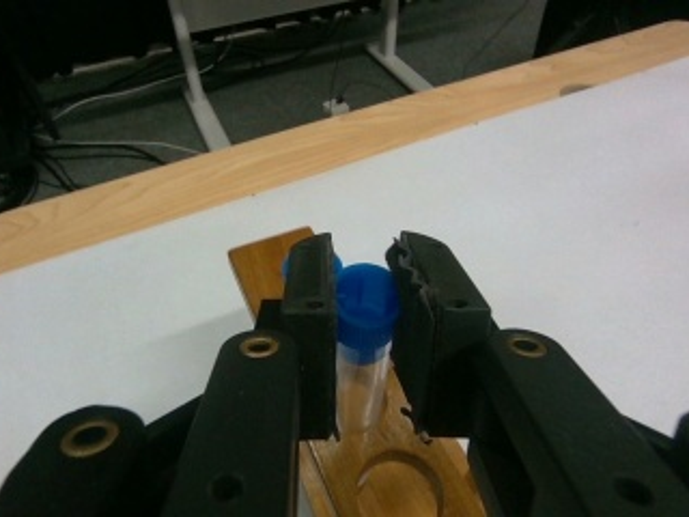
* **closer one (point 106,166, the wooden tube rack at pixel 263,266):** The wooden tube rack at pixel 263,266
* **camera-to-blue cap at pixel 367,302 distance:** 9.4 cm
* **measured depth of point 76,246:** 33.0 cm
* **lens-to-point 420,365 distance:** 8.3 cm
* **point 343,233 distance to camera:** 31.2 cm
* **front-most of point 352,287, point 569,384:** Point 569,384
